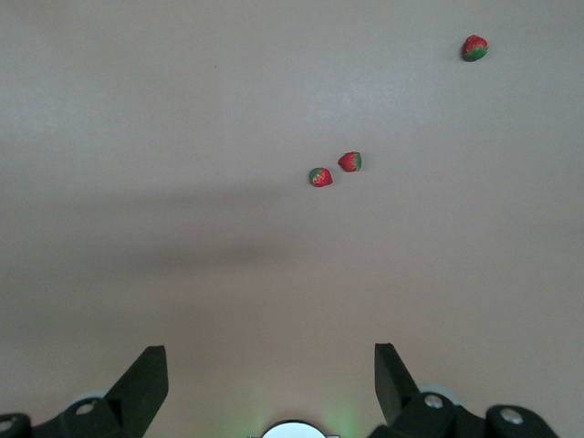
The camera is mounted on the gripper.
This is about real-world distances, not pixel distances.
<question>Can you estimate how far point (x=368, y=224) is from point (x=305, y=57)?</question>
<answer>Approx. 29.4cm</answer>
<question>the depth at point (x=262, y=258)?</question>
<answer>Approx. 63.3cm</answer>
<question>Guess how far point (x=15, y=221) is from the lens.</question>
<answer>Approx. 61.9cm</answer>
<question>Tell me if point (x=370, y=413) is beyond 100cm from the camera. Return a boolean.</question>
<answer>False</answer>
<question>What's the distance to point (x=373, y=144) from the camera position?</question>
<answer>Approx. 58.3cm</answer>
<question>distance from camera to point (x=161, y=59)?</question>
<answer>Approx. 55.5cm</answer>
